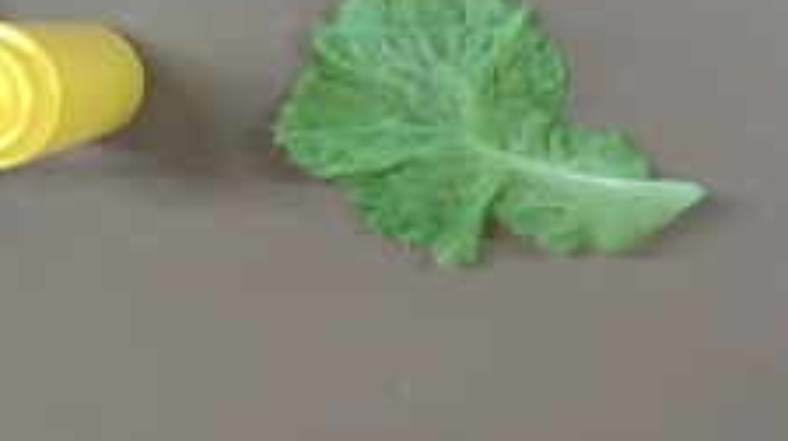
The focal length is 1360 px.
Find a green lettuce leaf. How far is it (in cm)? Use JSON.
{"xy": [457, 120], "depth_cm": 55.9}
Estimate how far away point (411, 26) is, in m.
0.56
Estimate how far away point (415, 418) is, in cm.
60.5
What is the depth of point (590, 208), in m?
0.56
